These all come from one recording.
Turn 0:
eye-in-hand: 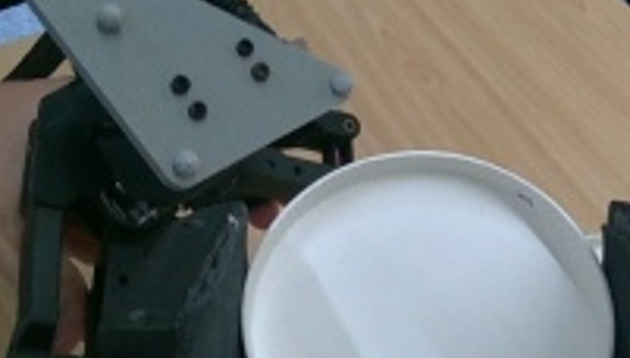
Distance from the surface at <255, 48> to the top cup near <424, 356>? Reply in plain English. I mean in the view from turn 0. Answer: Straight-line distance, the top cup near <424, 356> to the surface at <255, 48>: 10.8cm.
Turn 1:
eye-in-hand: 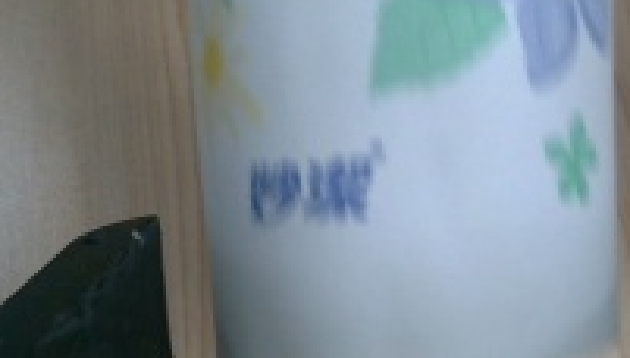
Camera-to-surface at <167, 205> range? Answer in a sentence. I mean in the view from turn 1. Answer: The distance between the lens and the surface at <167, 205> is 19.1cm.
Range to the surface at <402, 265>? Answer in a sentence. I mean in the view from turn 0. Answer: The z-distance from the camera to the surface at <402, 265> is 9.5cm.
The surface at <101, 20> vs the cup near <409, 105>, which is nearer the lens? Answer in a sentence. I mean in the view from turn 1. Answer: Of the surface at <101, 20> and the cup near <409, 105>, the one in front from the camera's view is the cup near <409, 105>.
